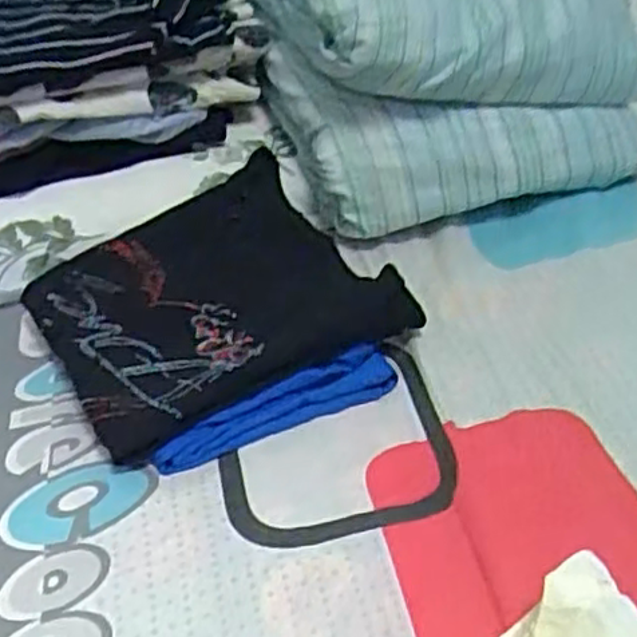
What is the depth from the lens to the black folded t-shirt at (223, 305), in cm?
75.4
